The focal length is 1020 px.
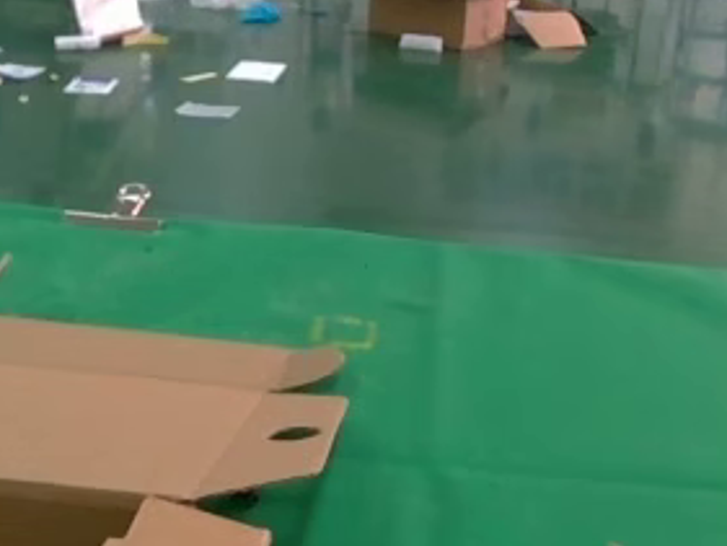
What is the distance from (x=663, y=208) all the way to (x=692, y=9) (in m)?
2.308

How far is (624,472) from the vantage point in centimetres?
51.7

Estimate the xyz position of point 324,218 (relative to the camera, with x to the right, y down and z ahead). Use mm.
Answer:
(-100, -143, 2653)

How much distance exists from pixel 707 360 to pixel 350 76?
10.480 ft

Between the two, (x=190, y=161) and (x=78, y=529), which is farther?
(x=190, y=161)

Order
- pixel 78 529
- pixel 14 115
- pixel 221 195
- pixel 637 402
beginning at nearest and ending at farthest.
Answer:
pixel 78 529 → pixel 637 402 → pixel 221 195 → pixel 14 115

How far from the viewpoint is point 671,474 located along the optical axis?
51.5 centimetres

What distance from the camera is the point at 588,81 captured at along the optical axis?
12.319 ft

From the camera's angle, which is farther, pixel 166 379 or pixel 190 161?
pixel 190 161

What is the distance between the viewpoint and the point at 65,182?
2749 millimetres

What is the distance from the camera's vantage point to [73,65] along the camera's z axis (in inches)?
142.85

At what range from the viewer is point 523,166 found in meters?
3.034

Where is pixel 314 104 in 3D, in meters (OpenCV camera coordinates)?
(-0.163, -0.565, 3.396)

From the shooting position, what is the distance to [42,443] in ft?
1.522

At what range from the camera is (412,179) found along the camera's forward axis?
289.8 cm

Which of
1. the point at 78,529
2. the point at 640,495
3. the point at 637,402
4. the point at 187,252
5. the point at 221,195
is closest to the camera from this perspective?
the point at 78,529

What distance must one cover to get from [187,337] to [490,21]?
147.15 inches

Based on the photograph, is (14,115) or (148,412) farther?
(14,115)

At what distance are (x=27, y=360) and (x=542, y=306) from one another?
0.322 metres

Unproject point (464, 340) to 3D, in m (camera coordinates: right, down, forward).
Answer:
(0.063, 0.041, 0.628)

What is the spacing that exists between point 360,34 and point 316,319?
3.670 m

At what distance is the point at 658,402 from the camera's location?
57.6 centimetres

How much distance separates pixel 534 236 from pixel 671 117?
113.8 cm
